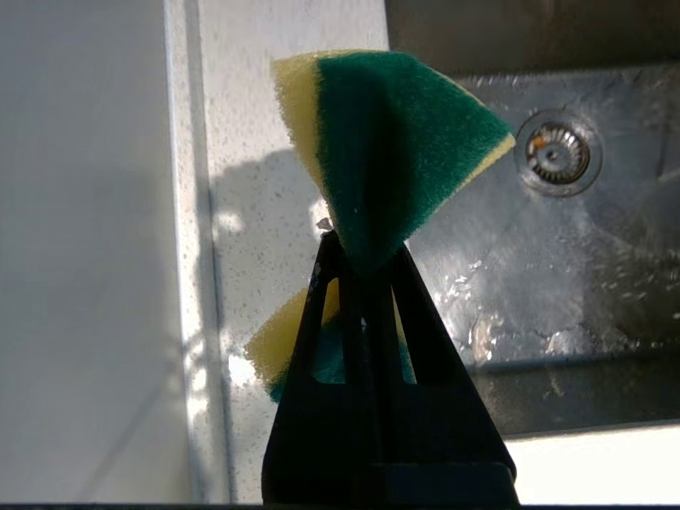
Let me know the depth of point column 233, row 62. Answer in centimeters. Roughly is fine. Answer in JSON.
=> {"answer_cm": 38}
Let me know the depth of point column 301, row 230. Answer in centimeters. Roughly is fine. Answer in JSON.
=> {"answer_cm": 37}
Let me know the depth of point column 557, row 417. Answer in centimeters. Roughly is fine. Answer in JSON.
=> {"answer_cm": 56}
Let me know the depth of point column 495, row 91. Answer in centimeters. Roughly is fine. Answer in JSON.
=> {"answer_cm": 61}
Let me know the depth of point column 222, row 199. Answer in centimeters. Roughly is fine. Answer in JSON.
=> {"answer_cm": 37}
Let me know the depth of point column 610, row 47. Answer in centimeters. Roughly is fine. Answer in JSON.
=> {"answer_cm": 57}
